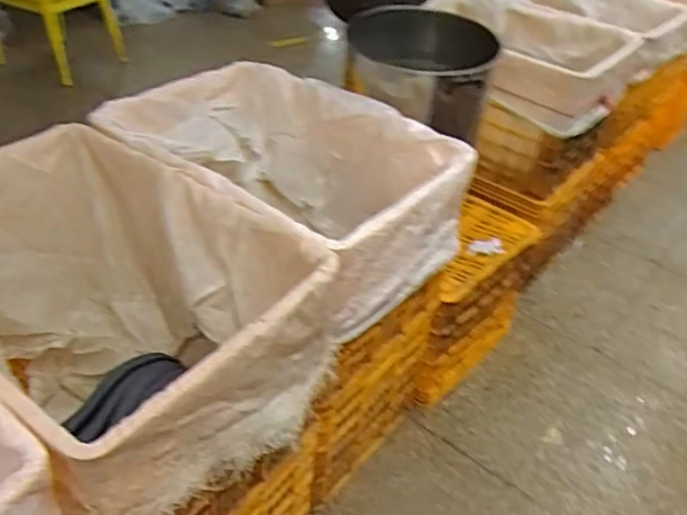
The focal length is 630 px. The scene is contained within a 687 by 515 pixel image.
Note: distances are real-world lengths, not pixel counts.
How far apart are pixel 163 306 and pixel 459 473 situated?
0.892 m

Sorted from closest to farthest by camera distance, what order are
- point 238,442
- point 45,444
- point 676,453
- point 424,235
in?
point 45,444
point 238,442
point 424,235
point 676,453

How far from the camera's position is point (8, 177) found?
1192 mm

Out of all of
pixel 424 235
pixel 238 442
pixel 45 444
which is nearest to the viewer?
pixel 45 444

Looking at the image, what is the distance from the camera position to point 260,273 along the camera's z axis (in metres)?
1.034

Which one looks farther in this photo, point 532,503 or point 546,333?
point 546,333

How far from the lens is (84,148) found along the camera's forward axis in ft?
4.000

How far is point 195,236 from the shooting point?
1.115 metres

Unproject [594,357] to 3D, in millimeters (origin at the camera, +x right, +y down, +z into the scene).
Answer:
(799, 319, 1998)

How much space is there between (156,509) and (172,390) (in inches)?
6.99

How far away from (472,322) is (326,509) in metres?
0.636

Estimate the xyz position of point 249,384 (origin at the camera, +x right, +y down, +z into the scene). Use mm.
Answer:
(-131, 177, 874)

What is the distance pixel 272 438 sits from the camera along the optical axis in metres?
0.953

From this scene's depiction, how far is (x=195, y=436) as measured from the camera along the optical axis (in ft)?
2.680

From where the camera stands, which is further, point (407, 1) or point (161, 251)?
point (407, 1)

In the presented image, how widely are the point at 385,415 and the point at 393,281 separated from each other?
1.815ft

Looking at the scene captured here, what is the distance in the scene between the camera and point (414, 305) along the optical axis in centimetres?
139.1

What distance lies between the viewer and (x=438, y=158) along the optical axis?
1.375 m

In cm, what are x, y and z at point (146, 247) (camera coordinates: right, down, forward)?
(-37.8, -2.0, 120.1)

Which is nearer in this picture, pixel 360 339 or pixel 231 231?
pixel 231 231

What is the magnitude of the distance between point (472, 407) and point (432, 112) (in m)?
0.852

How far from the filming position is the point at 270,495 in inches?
46.48

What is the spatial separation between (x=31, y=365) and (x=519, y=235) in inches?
51.08
